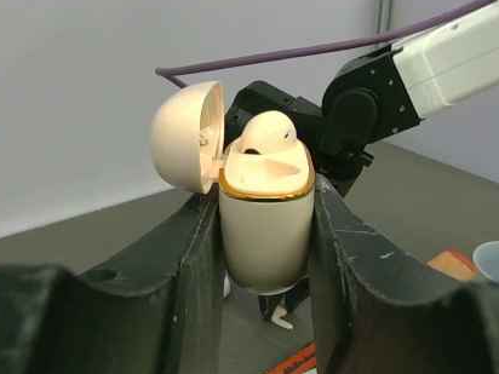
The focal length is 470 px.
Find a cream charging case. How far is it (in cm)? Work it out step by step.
Location: (264, 188)
Opposite edges: (183, 88), (306, 264)
Span in pixels = sqrt((306 - 183)**2 + (264 - 88)**2) = 215 px
Actual span ~ 5.7 cm
Depth = focal length * actual span / span in pixels = 470 * 5.7 / 215 = 12.5 cm
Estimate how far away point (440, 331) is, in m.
0.04
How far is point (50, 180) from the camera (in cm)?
68.1
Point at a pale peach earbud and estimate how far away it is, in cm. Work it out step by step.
Location: (270, 131)
Opposite edges: (241, 138), (295, 127)
Span in pixels = sqrt((295 - 241)**2 + (138 - 127)**2) = 55 px
Actual span ~ 1.5 cm
Depth = focal length * actual span / span in pixels = 470 * 1.5 / 55 = 12.8 cm
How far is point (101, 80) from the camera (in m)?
0.69
